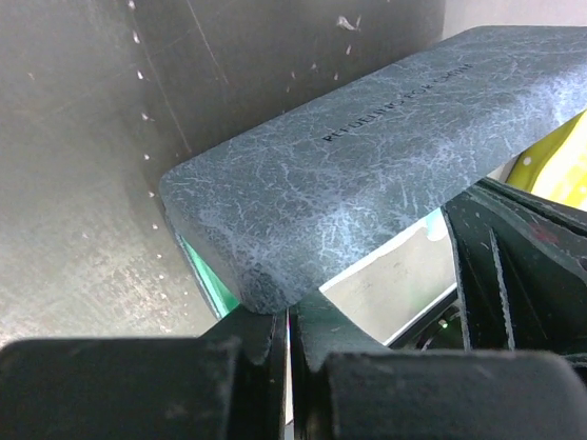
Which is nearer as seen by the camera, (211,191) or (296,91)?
(211,191)

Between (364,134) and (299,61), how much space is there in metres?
0.05

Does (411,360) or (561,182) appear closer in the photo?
(411,360)

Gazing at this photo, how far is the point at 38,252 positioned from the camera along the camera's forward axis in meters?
0.14

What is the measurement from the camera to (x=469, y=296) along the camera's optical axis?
6.86 inches

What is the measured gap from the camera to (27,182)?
0.396 ft

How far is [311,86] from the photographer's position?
167 mm

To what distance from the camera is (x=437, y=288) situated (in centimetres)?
40.5

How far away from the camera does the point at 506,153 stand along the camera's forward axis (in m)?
0.12

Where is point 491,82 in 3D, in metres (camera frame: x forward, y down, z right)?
(0.132, -0.044, 0.064)

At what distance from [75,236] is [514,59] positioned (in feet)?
0.54

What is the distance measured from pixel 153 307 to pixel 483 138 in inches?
5.80

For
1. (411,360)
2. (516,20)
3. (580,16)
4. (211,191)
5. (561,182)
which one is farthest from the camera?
(561,182)

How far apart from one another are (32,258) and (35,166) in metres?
0.03

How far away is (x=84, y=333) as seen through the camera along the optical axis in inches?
6.55

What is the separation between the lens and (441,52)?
0.17 m

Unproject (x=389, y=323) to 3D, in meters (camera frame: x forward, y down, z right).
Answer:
(0.376, 0.094, 0.087)

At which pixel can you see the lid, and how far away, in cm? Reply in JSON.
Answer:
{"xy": [365, 162], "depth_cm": 11.1}
